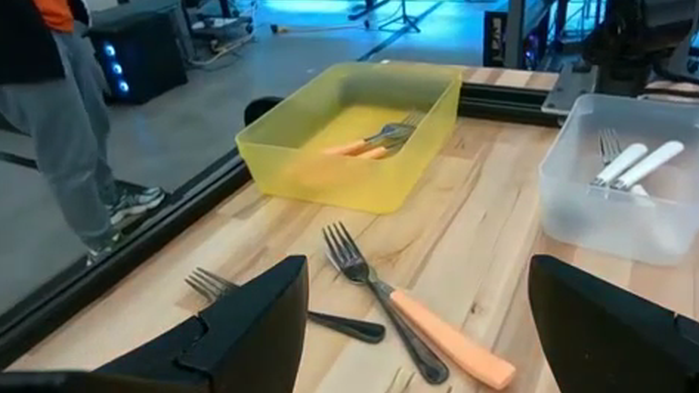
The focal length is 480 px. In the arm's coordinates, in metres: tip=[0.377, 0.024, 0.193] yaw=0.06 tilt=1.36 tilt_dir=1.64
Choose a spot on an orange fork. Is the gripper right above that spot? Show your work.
Orange fork: pixel (417, 321)
Spot straight below the gripper: below the picture
Gap right in the picture ≈ 0.008 m
Gap up in the picture ≈ 0.163 m
Picture right, in the arm's axes = (cos(yaw), sin(yaw)) = (cos(0.06), sin(0.06)) = (0.998, 0.060)
Picture up, in the arm's axes = (-sin(yaw), cos(yaw)) = (-0.060, 0.998)
Move = gap right × picture right + gap up × picture up = 0.008 × (0.998, 0.060) + 0.163 × (-0.060, 0.998) = (-0.002, 0.163) m
New position = tip + move = (0.377, 0.024) + (-0.002, 0.163) = (0.375, 0.187) m
Distance to move = √((-0.002)² + 0.163²) = 0.163 m
Lined up (within 0.02 m)? 0.163 ≥ 0.02, so no
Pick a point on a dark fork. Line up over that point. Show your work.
Dark fork: pixel (361, 328)
Spot straight below the gripper: below the picture
Gap right in the picture ≈ -0.033 m
Gap up in the picture ≈ 0.165 m
Picture right, in the arm's axes = (cos(yaw), sin(yaw)) = (cos(0.06), sin(0.06)) = (0.998, 0.060)
Picture up, in the arm's axes = (-sin(yaw), cos(yaw)) = (-0.060, 0.998)
Move = gap right × picture right + gap up × picture up = -0.033 × (0.998, 0.060) + 0.165 × (-0.060, 0.998) = (-0.043, 0.163) m
New position = tip + move = (0.377, 0.024) + (-0.043, 0.163) = (0.334, 0.187) m
Distance to move = √((-0.043)² + 0.163²) = 0.169 m
Lined up before the move (within 0.02 m)? 0.169 ≥ 0.02, so no
